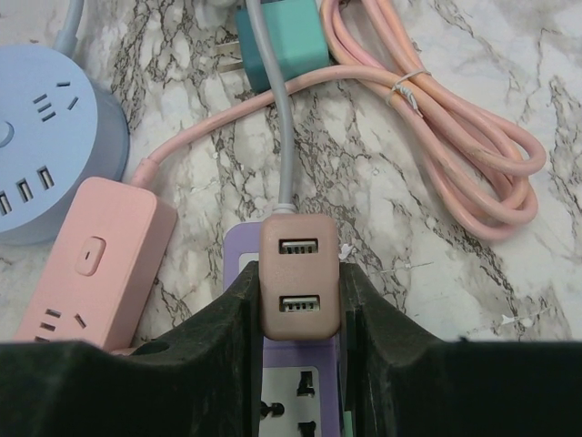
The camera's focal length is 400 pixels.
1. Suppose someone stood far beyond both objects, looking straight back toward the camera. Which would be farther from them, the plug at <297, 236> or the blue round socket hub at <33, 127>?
the plug
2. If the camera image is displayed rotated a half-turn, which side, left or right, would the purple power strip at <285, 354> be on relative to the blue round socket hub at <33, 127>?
left
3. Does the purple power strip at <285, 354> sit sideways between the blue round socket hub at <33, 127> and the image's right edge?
yes
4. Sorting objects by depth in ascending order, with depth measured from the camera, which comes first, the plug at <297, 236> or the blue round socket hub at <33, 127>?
the plug
